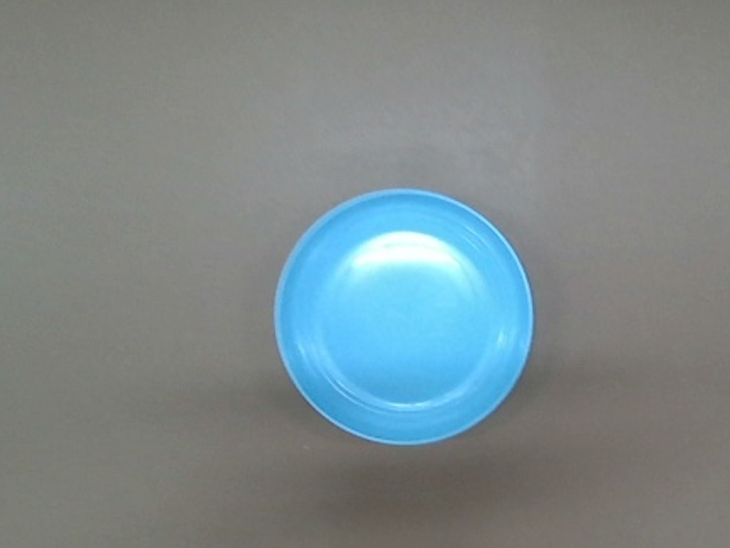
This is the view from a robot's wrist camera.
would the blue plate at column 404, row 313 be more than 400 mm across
nope
